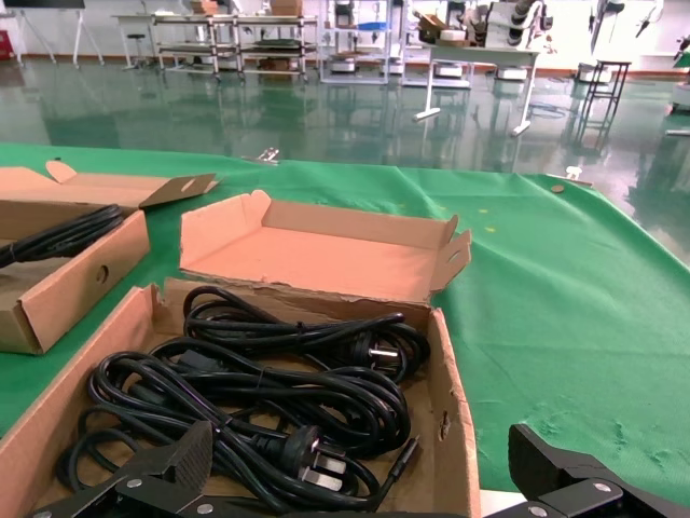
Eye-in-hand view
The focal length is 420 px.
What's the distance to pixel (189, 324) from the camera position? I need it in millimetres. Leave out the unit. 339
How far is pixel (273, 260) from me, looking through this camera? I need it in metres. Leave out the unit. 0.448
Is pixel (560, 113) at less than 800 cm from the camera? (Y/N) Y.
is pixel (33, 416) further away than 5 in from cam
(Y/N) Y.
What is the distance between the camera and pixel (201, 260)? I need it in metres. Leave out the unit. 0.416
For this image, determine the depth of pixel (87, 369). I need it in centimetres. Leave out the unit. 27.9
